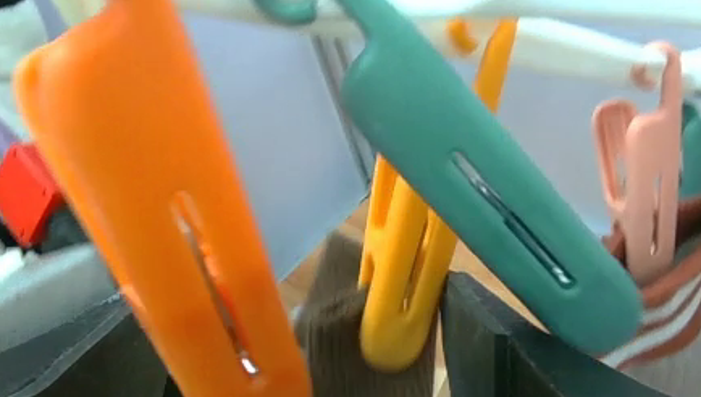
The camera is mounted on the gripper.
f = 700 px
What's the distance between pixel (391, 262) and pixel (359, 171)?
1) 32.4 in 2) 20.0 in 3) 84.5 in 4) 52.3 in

1

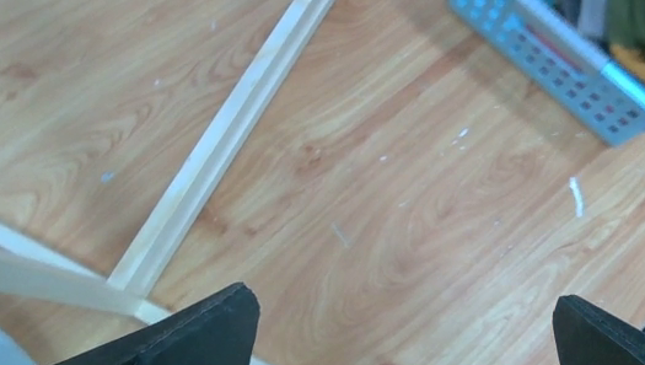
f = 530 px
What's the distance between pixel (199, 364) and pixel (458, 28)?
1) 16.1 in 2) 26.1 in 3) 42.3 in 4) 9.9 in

1

